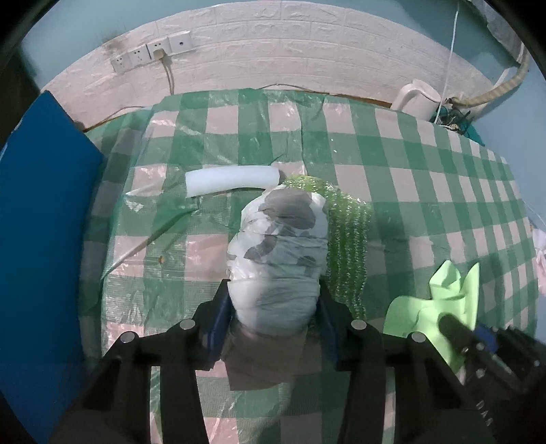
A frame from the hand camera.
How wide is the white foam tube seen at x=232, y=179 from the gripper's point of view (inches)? It measures about 0.7 in.
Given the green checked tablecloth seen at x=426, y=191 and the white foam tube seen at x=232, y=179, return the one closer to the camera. The white foam tube sits closer.
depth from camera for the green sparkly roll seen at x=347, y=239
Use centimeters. About 14.5 cm.
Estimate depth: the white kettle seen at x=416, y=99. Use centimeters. Close to 46.5 cm.
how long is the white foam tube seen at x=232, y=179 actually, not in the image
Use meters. close to 0.070 m
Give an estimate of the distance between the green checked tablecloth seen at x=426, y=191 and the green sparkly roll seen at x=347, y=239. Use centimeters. It comes to 11.8 cm.
